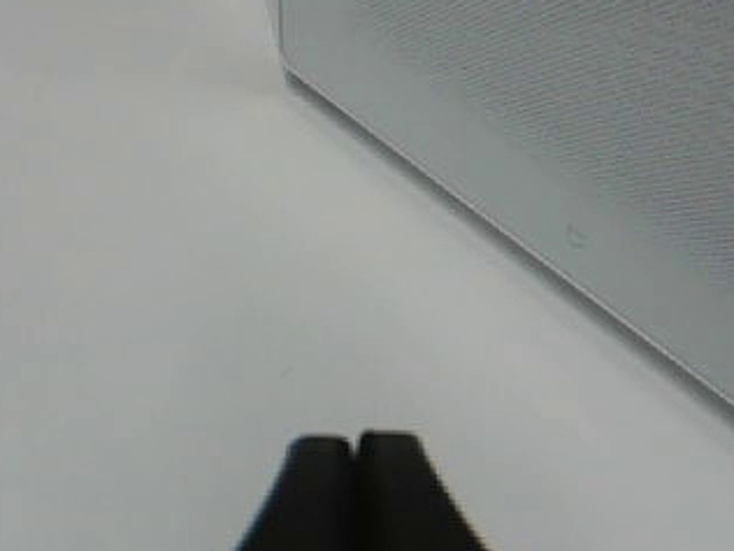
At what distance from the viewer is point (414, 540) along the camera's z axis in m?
0.095

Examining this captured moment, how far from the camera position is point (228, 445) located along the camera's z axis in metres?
0.415

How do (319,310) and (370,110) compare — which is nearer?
(319,310)

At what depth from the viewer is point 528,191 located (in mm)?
453

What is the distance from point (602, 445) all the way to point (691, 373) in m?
0.045

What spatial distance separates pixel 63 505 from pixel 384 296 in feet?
0.478

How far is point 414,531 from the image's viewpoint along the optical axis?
0.096m

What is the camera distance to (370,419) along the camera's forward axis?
423mm

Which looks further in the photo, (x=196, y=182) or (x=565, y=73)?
(x=196, y=182)

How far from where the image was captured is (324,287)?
1.522 feet

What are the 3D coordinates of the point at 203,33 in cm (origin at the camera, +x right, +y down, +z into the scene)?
(-8.3, -12.2, 57.1)

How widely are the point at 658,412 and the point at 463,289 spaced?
89 mm

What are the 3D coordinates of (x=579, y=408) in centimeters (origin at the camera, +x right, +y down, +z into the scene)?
(7.8, 4.9, 42.7)

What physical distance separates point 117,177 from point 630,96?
235 millimetres

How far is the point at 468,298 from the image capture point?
0.460m

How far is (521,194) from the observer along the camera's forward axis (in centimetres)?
45.9

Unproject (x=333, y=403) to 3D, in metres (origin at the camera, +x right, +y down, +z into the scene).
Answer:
(-0.013, 0.047, 0.427)

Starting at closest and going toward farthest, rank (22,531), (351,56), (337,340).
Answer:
(22,531)
(337,340)
(351,56)

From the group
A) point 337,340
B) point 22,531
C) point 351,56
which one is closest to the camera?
point 22,531

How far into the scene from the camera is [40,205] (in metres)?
0.492

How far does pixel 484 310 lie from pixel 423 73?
99 millimetres

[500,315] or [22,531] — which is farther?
[500,315]

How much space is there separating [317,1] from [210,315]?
146mm
